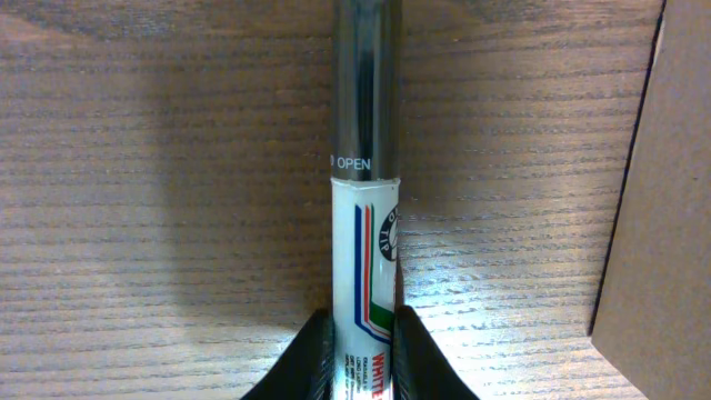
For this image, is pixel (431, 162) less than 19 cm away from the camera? Yes.
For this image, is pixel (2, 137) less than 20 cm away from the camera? Yes.
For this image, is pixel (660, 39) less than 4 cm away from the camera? No.
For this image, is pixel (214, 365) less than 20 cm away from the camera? Yes.
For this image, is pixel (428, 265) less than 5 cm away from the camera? No.
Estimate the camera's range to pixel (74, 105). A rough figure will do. About 0.08 m.
